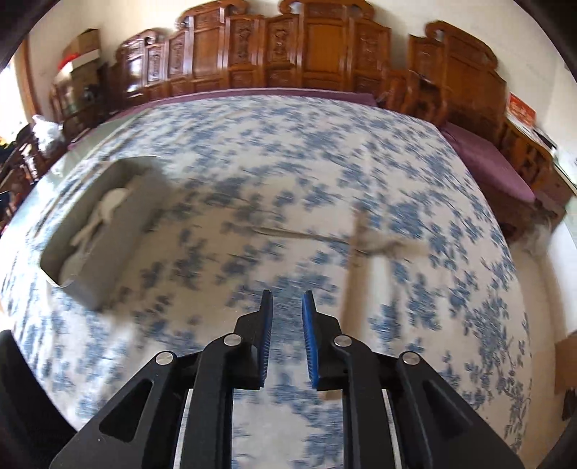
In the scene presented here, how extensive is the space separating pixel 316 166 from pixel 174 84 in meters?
1.49

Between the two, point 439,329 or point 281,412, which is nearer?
point 281,412

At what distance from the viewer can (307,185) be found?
11.00 inches

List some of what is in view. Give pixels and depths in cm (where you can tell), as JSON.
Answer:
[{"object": "tray", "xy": [97, 288]}, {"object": "spoon", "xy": [382, 247], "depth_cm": 21.7}]

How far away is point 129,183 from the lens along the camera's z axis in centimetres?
28.0

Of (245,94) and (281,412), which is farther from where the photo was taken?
(245,94)

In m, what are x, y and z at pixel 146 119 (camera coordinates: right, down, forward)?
(-0.442, -0.389, 0.517)

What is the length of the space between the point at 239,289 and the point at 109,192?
252mm

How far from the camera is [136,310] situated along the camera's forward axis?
0.570ft

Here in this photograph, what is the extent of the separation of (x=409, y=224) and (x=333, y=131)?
0.826ft

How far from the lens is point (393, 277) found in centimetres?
19.6

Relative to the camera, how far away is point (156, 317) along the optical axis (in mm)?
171

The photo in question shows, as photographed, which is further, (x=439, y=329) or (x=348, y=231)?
(x=348, y=231)

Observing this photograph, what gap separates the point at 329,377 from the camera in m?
0.06

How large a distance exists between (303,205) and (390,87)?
0.90 m

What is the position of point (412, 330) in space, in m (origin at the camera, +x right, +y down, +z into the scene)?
(0.111, 0.077, 0.163)

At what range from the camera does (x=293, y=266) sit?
0.676ft

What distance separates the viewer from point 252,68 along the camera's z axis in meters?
0.97
